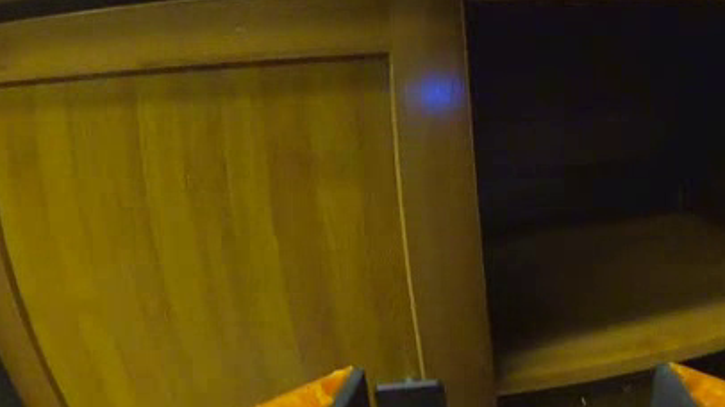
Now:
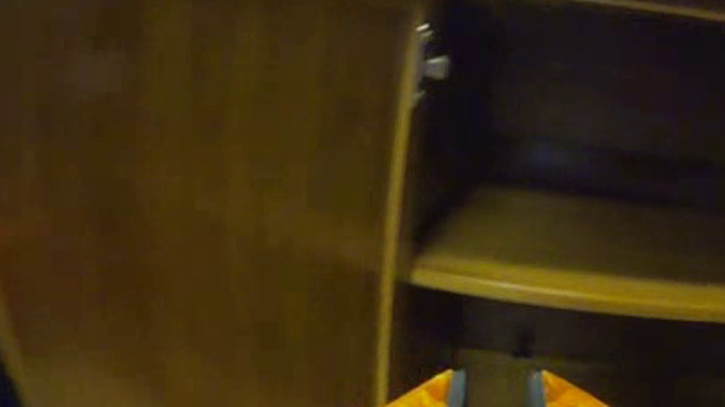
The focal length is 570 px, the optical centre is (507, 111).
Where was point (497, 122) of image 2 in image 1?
hidden
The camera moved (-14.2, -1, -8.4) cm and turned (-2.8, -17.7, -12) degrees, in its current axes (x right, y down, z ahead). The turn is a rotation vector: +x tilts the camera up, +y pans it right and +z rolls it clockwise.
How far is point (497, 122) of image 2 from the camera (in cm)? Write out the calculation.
In image 1: hidden, so can't triangulate
Estimated depth ≈ 66.4 cm
